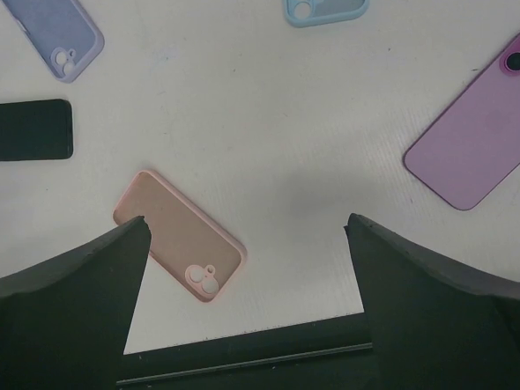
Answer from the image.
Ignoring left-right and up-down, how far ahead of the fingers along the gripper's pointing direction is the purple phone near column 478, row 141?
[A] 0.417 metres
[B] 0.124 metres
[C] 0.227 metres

B

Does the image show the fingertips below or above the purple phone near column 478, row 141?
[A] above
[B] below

B

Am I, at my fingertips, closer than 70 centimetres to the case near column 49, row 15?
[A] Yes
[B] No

A

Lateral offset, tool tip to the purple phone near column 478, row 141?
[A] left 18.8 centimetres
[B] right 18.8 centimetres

B

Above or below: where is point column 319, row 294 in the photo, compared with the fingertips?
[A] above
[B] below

B

